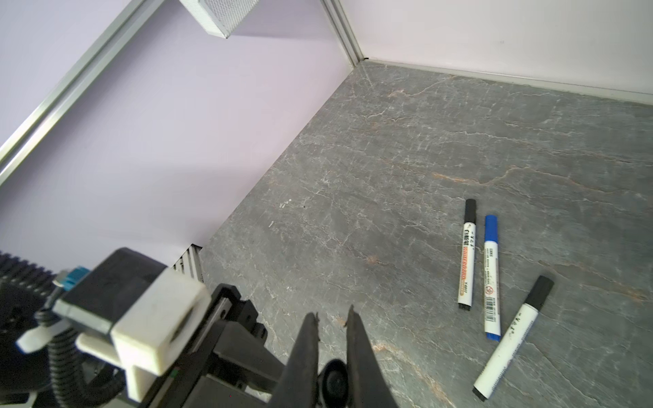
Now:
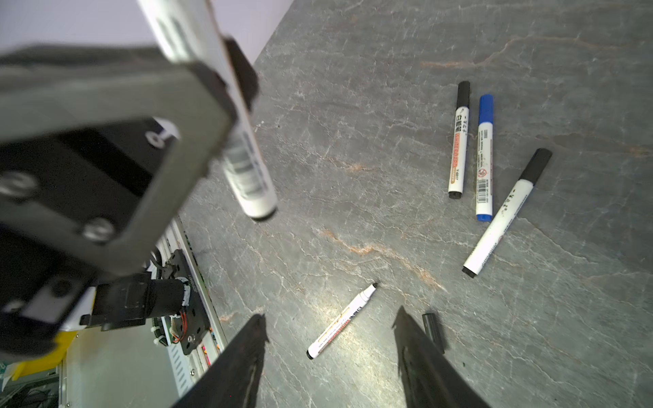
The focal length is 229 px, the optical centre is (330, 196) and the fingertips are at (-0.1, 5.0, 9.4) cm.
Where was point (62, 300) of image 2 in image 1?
out of view
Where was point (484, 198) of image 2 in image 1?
[492, 316]
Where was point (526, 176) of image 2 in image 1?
[530, 302]
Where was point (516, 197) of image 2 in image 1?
[522, 321]
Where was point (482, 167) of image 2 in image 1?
[489, 284]
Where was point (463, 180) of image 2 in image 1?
[471, 293]
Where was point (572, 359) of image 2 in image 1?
out of view
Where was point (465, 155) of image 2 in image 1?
[473, 269]
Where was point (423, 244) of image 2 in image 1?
[434, 352]
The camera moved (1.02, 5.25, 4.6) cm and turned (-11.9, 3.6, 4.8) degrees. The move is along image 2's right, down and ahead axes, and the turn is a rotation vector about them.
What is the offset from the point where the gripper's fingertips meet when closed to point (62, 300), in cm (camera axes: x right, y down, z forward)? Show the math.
Match in image 1: out of view, so can't triangulate
Depth by eye ~ 8.2 cm
Right of the camera ~ -9.6 cm
Down from the camera ~ 3.5 cm
Offset = (right, down, depth) - fingertips = (-9.6, 3.5, 8.2) - (-0.1, 5.0, 9.4) = (-9.5, -1.5, -1.2) cm
If I closed now, would that point be between the fingertips? no
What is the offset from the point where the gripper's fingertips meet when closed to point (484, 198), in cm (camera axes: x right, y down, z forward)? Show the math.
Match in image 1: (492, 316)
Lens distortion: small, but non-square pixels can throw off triangulation
Depth by eye ~ 23.7 cm
Right of the camera = (x - centre x) * depth / focal length = (484 - 330) * 23.7 / 229 = 15.9 cm
Down from the camera = (y - centre y) * depth / focal length = (198 - 196) * 23.7 / 229 = 0.2 cm
Offset = (right, down, depth) - fingertips = (15.9, 0.2, 23.7) - (-0.1, 5.0, 9.4) = (16.0, -4.8, 14.3) cm
If I closed now, would that point be between the fingertips? no
